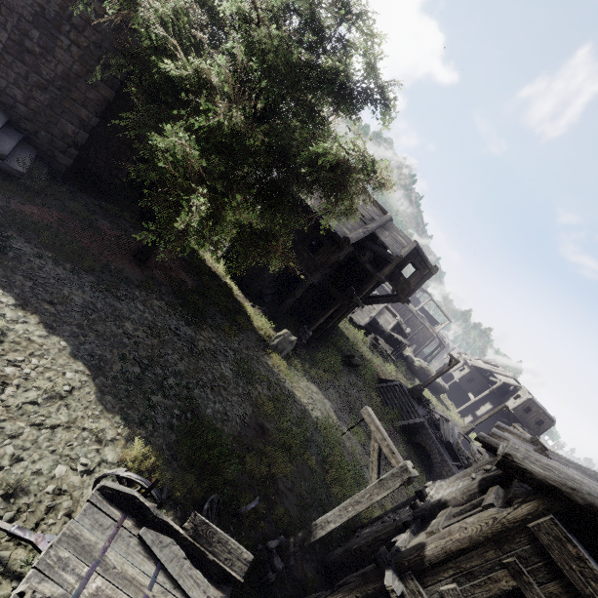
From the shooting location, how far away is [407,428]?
23093 mm

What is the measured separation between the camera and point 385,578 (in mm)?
5695

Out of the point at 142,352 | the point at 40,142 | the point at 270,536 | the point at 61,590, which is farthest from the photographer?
the point at 40,142

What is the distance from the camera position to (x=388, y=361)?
118ft

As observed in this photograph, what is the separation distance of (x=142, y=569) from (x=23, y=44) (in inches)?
611

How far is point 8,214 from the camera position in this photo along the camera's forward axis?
925 centimetres

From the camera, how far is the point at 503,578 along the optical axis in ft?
16.5

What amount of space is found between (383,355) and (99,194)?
30.9m

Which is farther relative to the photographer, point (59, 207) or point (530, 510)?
point (59, 207)

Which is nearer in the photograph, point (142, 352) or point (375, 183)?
point (142, 352)

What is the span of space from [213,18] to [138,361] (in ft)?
35.3

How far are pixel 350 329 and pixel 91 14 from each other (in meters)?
28.9

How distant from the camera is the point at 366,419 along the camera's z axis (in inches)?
258

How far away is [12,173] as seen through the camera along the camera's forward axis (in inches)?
425

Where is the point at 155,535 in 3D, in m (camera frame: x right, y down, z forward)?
(-2.29, 3.78, 4.99)

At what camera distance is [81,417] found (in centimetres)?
648

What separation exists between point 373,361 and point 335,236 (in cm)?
1474

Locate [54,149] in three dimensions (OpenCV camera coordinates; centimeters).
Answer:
(-988, -603, 1266)

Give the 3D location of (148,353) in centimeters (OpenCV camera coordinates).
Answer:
(-451, 164, 938)

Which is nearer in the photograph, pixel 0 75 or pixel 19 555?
pixel 19 555

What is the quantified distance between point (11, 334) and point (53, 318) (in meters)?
1.13

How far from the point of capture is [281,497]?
929 centimetres

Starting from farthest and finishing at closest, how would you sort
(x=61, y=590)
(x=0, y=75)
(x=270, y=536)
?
1. (x=0, y=75)
2. (x=270, y=536)
3. (x=61, y=590)
